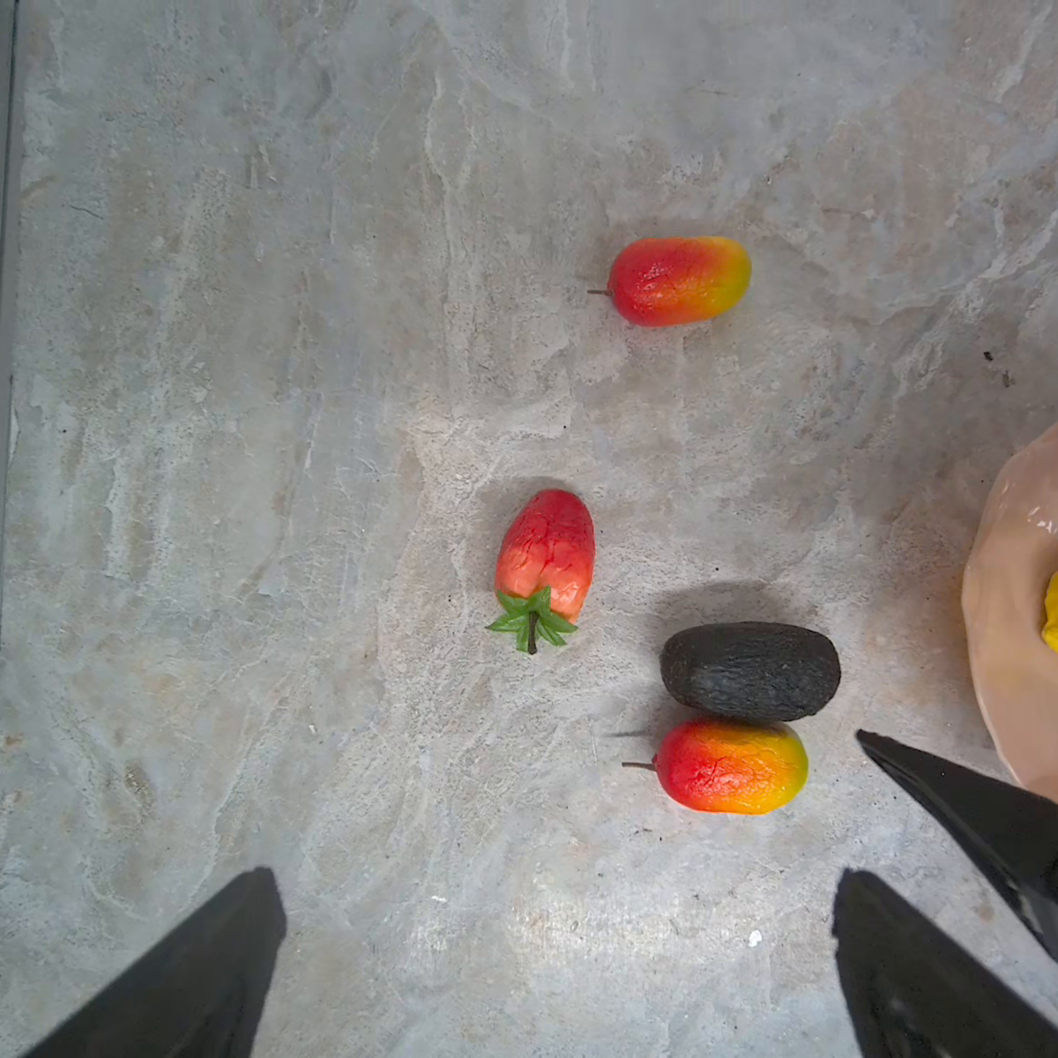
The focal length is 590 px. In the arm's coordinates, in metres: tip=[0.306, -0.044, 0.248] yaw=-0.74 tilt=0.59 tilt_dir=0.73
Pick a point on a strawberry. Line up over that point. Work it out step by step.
Strawberry: pixel (546, 563)
Spot straight below the gripper: (528, 704)
Offset right in the picture ≈ 0.007 m
Offset up in the picture ≈ 0.069 m
Picture right, in the arm's axes = (cos(yaw), sin(yaw)) = (cos(-0.74), sin(-0.74)) = (0.738, -0.674)
Picture up, in the arm's axes = (-sin(yaw), cos(yaw)) = (0.674, 0.738)
Move = offset right × picture right + offset up × picture up = 0.007 × (0.738, -0.674) + 0.069 × (0.674, 0.738) = (0.052, 0.046) m
Target = tip + move = (0.306, -0.044) + (0.052, 0.046) = (0.358, 0.002) m
Length of the move = √(0.052² + 0.046²) = 0.069 m
Lined up to begin with (within 0.02 m)? 0.069 ≥ 0.02, so no
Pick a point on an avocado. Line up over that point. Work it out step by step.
Avocado: pixel (752, 670)
Spot straight below the gripper: (528, 704)
Offset right in the picture ≈ 0.112 m
Offset up in the picture ≈ 0.018 m
Picture right, in the arm's axes = (cos(yaw), sin(yaw)) = (cos(-0.74), sin(-0.74)) = (0.738, -0.674)
Picture up, in the arm's axes = (-sin(yaw), cos(yaw)) = (0.674, 0.738)
Move = offset right × picture right + offset up × picture up = 0.112 × (0.738, -0.674) + 0.018 × (0.674, 0.738) = (0.095, -0.062) m
Target = tip + move = (0.306, -0.044) + (0.095, -0.062) = (0.401, -0.106) m
Length of the move = √(0.095² + (-0.062)²) = 0.113 m
Lined up to begin with (within 0.02 m)? 0.113 ≥ 0.02, so no
